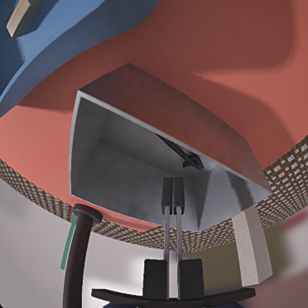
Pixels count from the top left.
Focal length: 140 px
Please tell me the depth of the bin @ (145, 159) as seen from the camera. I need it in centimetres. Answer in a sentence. I'd say 19.1 centimetres.
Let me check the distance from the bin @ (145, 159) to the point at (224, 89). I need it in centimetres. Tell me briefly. About 12.7 centimetres.
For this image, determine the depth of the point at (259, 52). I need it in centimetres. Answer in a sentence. Its depth is about 8.4 centimetres.
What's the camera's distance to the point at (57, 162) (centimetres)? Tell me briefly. Looks like 22.7 centimetres.
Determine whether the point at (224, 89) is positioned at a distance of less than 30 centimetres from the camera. Yes
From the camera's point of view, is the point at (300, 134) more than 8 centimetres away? Yes
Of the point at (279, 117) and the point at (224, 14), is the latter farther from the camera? No
